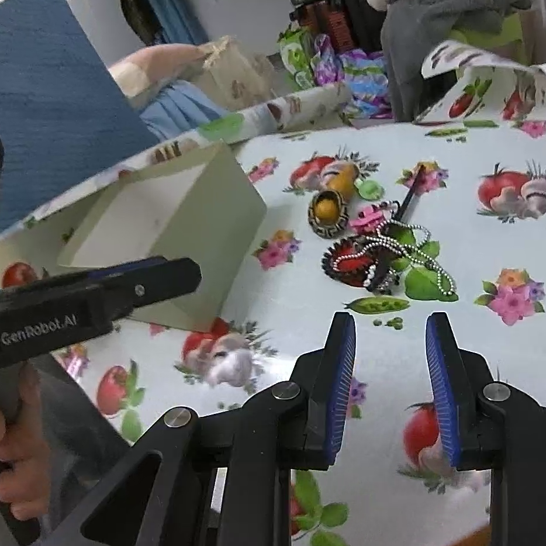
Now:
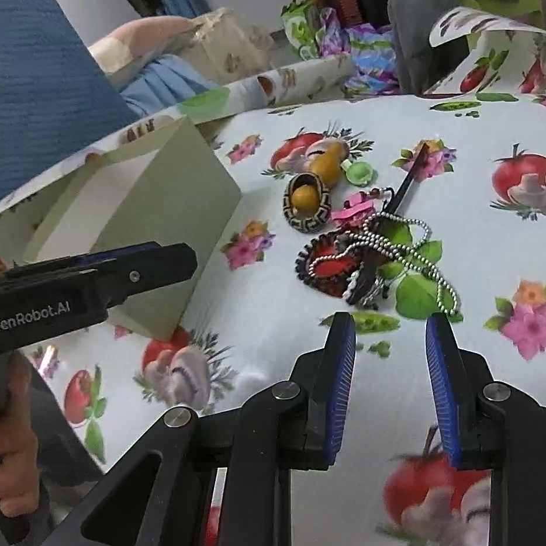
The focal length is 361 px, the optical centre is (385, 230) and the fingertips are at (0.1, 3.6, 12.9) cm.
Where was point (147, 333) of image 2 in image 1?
[185, 327]
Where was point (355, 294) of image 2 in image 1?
[374, 283]
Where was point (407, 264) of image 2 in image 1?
[413, 260]
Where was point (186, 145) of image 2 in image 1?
[222, 164]
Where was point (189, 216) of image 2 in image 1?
[222, 227]
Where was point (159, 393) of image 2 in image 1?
[202, 376]
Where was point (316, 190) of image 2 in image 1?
[336, 203]
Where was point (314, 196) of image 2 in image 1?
[335, 208]
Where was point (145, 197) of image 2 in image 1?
[190, 209]
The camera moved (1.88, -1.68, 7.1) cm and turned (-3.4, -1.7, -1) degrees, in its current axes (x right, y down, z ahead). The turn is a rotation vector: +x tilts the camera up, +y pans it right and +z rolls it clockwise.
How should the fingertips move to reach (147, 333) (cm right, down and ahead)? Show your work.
Match in image 1: (185, 327)
Lens distortion: too large to triangulate
Depth by eye ≈ 25.3 cm
Right of the camera ≈ -20.7 cm
Down from the camera ≈ 8.9 cm
Offset = (right, down, depth) - fingertips = (-20.7, 8.9, 25.3) - (0.1, 3.6, 12.9) = (-20.8, 5.3, 12.4) cm
Between the fingers? no
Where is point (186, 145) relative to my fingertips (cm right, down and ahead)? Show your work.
Match in image 1: (222, 164)
Lens distortion: too large to triangulate
Depth by eye ≈ 28.4 cm
Right of the camera ≈ -18.1 cm
Down from the camera ≈ -7.7 cm
Offset = (right, down, depth) - fingertips = (-18.1, -7.7, 28.4) - (0.1, 3.6, 12.9) = (-18.2, -11.3, 15.5) cm
Between the fingers? no
